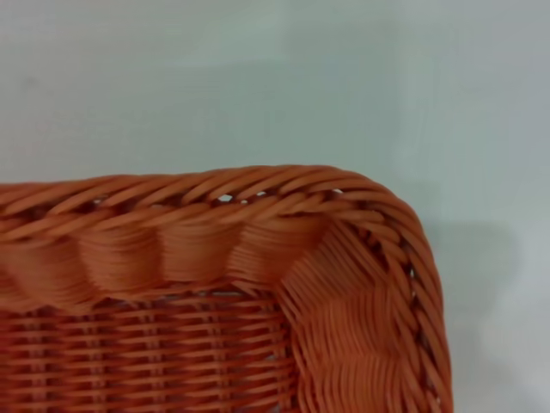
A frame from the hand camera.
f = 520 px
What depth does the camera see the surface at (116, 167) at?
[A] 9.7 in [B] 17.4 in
A
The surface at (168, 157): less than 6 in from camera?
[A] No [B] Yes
A
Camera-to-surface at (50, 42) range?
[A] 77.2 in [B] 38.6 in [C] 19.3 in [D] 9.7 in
D
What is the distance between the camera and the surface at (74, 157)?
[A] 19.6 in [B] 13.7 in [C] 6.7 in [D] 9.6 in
D
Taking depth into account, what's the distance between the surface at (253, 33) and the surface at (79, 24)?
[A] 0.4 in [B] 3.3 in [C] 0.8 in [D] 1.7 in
B
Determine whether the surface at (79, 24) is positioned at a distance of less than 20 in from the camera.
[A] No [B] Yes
B
